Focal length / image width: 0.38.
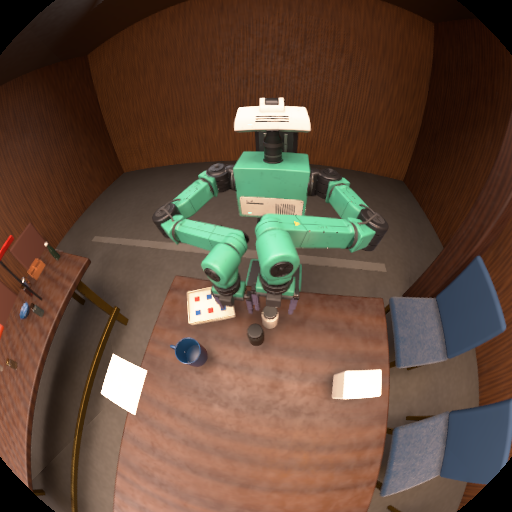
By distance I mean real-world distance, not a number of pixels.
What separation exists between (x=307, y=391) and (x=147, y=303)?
1565 millimetres

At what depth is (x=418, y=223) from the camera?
2.058 metres

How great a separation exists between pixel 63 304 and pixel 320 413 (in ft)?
4.705

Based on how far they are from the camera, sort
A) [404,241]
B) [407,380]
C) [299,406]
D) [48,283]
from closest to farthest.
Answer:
[299,406] < [48,283] < [407,380] < [404,241]

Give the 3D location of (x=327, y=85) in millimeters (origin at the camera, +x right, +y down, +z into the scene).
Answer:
(1042, -2486, 1958)

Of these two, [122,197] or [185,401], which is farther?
[122,197]

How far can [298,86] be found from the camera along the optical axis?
2073 millimetres

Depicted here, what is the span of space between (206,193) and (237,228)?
1.480m

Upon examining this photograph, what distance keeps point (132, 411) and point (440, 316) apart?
173.3 cm

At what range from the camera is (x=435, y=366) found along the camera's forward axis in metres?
0.978

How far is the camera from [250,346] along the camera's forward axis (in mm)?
643

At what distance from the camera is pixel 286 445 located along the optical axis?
40.8 centimetres

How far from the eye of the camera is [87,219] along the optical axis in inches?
102.80

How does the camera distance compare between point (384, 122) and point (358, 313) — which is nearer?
point (358, 313)

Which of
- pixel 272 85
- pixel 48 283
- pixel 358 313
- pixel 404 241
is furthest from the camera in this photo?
pixel 272 85

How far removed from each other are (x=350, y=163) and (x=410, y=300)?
2.778m

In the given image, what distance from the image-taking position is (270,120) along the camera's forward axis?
460 mm

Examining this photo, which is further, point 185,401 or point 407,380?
point 407,380

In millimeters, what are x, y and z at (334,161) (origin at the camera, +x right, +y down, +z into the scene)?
(1360, -1637, 2940)

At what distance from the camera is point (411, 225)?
2.035 metres

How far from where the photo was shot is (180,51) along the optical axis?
1.685 meters

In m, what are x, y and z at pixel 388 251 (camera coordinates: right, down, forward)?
(1.435, -0.049, 1.790)

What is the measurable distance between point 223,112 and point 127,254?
2598mm
